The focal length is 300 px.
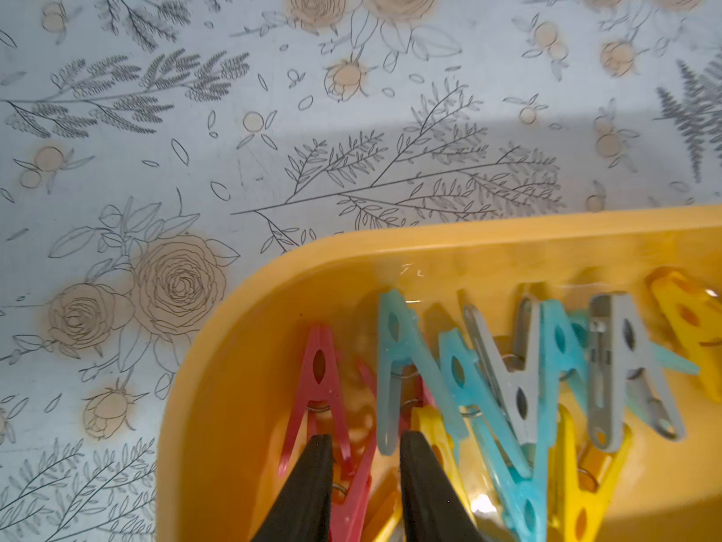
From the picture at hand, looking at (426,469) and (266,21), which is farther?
(266,21)

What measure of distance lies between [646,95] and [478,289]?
121mm

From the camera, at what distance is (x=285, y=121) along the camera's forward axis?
13.6 centimetres

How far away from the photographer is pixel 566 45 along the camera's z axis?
145mm

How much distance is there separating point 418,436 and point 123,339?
12.3 centimetres

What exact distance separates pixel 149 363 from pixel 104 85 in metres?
0.12

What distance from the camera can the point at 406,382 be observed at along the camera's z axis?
12.6 cm

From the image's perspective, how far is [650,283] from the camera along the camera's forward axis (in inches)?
5.51

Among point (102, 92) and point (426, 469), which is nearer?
point (426, 469)

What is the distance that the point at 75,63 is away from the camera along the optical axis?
0.436ft

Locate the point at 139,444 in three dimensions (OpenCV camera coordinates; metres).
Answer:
(-0.091, 0.067, 0.124)

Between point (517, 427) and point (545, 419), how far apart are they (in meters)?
0.01

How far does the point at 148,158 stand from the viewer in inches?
5.19

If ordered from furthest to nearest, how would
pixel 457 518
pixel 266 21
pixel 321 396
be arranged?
pixel 266 21 → pixel 321 396 → pixel 457 518

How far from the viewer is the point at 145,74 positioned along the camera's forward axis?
13.4 cm

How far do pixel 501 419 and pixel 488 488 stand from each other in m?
0.03

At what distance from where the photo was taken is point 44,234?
0.13m

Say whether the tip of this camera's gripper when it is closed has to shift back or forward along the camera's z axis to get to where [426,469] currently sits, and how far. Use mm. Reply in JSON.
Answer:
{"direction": "back", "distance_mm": 20}

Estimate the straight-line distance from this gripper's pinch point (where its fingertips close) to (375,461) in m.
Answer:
0.04

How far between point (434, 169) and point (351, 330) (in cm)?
7.7

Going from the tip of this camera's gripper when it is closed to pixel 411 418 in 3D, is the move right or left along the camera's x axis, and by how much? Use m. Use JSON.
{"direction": "right", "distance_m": 0.021}

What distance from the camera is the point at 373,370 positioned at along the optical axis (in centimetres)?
12.7

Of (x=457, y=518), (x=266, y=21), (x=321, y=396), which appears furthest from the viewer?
(x=266, y=21)

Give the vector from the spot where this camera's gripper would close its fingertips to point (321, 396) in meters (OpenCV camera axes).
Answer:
(-0.015, -0.005, 0.022)

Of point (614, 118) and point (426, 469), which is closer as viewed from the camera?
point (426, 469)

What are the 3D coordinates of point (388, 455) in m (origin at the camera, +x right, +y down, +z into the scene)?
(0.010, 0.064, 0.113)

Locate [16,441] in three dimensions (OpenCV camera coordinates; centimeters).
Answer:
(-14.0, 6.4, 12.2)
